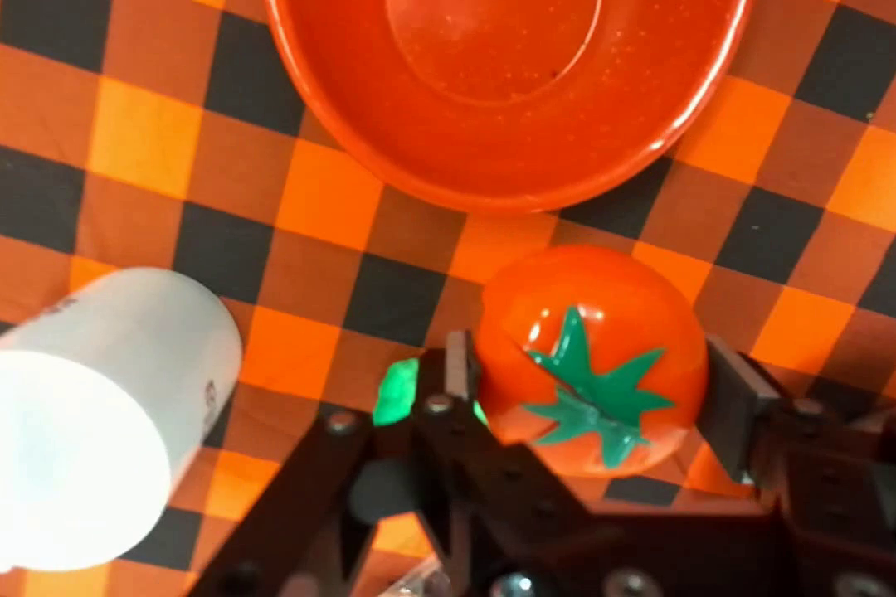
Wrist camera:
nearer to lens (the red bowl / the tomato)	tomato
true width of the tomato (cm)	5.6
